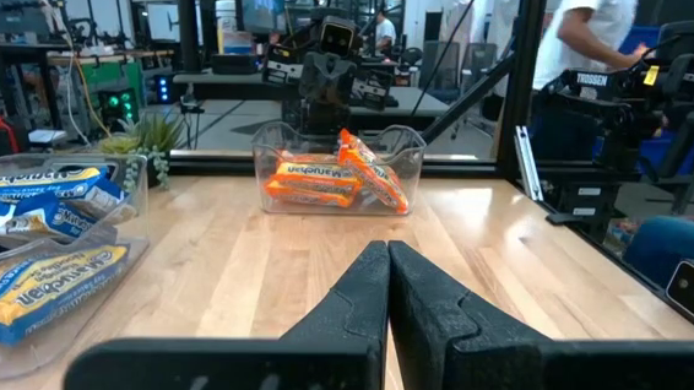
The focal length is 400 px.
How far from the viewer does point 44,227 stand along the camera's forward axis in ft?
1.185

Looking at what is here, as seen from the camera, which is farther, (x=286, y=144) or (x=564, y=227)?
(x=286, y=144)

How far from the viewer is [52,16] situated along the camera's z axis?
3.440 meters

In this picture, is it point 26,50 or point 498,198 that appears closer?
point 498,198

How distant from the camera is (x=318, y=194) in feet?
1.914

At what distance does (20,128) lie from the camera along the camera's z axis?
3443 millimetres

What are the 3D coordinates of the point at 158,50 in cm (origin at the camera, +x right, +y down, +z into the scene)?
(-241.3, -184.8, 507.2)

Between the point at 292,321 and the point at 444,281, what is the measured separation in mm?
304

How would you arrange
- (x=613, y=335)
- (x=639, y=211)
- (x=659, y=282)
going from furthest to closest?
(x=639, y=211)
(x=659, y=282)
(x=613, y=335)

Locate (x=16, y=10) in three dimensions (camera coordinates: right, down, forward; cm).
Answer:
(-277.2, -154.9, 331.7)

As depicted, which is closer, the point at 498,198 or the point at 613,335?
the point at 613,335

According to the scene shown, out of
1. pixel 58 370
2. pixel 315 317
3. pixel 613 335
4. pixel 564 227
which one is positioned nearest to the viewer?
pixel 315 317

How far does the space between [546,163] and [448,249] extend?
43.2 cm

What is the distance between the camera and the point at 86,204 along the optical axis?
39.4 centimetres

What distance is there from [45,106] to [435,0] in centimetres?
433.0

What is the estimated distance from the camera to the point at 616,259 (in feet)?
1.585

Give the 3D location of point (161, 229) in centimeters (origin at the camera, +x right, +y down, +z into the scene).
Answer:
(-24.5, 4.6, 52.4)

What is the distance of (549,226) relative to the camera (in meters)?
0.573

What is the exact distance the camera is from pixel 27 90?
11.907ft

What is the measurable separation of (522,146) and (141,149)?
65.7 centimetres

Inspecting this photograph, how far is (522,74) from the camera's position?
698 mm

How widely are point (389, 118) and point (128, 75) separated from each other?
448.0cm

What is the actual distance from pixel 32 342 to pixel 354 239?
335 millimetres
